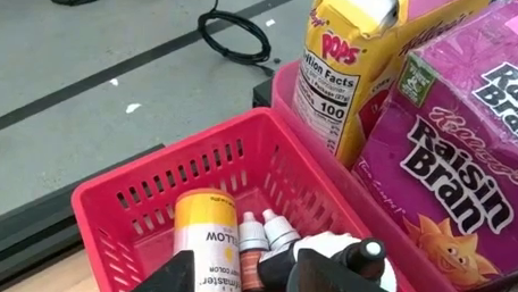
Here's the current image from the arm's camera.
If the camera had to face away from the red basket at (140, 200), which way would it rotate, right or left? Answer: Right
To move the red basket at (140, 200) farther from the middle of the picture, which way would it have to go, left or right? Answer: Left
